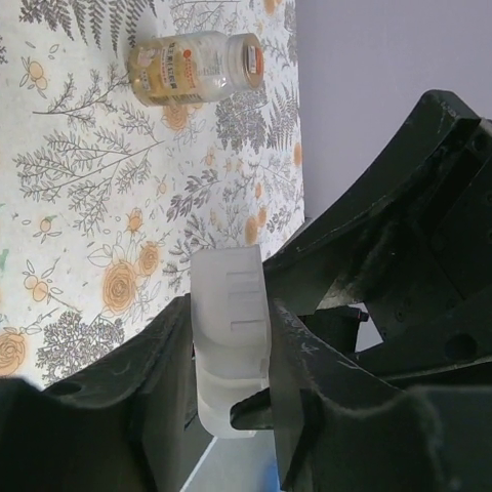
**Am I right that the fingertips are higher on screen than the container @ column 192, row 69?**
No.

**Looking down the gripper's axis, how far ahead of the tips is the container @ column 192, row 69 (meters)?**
That'd be 0.223 m.

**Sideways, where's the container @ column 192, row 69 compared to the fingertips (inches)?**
About 1.1 in left.

